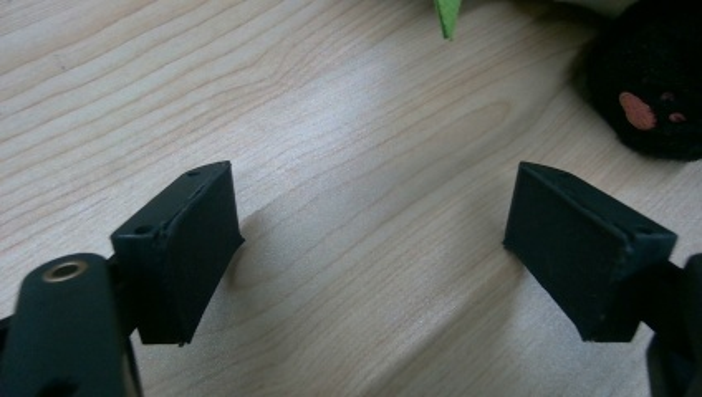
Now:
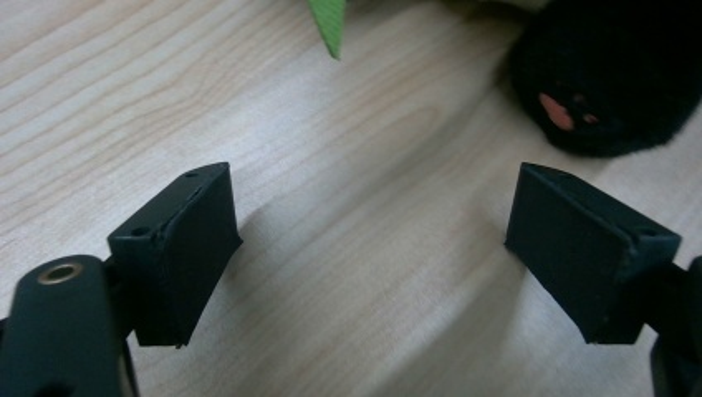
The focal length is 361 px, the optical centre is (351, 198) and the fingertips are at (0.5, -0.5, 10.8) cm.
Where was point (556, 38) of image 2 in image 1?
[648, 36]
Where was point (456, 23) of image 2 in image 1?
[527, 24]
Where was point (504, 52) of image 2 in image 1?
[576, 52]
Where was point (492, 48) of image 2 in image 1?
[564, 49]
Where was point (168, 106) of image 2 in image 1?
[248, 84]
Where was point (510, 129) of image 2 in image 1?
[582, 127]
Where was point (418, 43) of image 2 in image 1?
[490, 41]
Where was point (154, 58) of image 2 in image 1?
[235, 39]
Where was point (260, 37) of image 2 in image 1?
[337, 25]
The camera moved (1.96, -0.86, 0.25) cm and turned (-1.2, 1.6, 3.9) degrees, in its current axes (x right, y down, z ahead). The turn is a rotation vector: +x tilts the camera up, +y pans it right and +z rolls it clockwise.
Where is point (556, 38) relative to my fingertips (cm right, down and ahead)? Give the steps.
Same point in image 1: (648, 36)
Lens distortion: small
Without the rotation = (648, 36) rotated by (1.2, -1.6, -3.9) degrees = (623, 11)
Parallax in x = 623 - 556 = 67 px
Pixels from centre = 623 - 351 = 272 px
Depth = (focal length × move right - pixels from centre × move ahead) / parallax = (361 × 1.96 - 272 × 0.25) / 67 = (707.56 - 68) / 67 = 639.56 / 67 = 9.5 cm
Right of the camera = (x - centre x) × depth / focal length = (556 - 351) × 9.5 / 361 = 5.4 cm
Down from the camera = (y - centre y) × depth / focal length = (38 - 198) × 9.5 / 361 = -4.2 cm
Offset = (right, down, depth) - fingertips = (5.4, -4.2, 9.5) - (0.5, -0.5, 10.8) = (4.9, -3.7, -1.3) cm
If I closed now, would that point be between the fingertips? no
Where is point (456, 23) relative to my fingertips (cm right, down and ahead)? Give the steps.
Same point in image 1: (527, 24)
Lens distortion: small
Without the rotation = (527, 24) rotated by (1.2, -1.6, -3.9) degrees = (504, 6)
Parallax in x = 504 - 456 = 48 px
Pixels from centre = 504 - 351 = 153 px
Depth = (focal length × move right - pixels from centre × move ahead) / parallax = (361 × 1.96 - 153 × 0.25) / 48 = (707.56 - 38.25) / 48 = 669.31 / 48 = 13.9 cm
Right of the camera = (x - centre x) × depth / focal length = (456 - 351) × 13.9 / 361 = 4.0 cm
Down from the camera = (y - centre y) × depth / focal length = (23 - 198) × 13.9 / 361 = -6.7 cm
Offset = (right, down, depth) - fingertips = (4.0, -6.7, 13.9) - (0.5, -0.5, 10.8) = (3.5, -6.2, 3.1) cm
If I closed now, would that point be between the fingertips? no
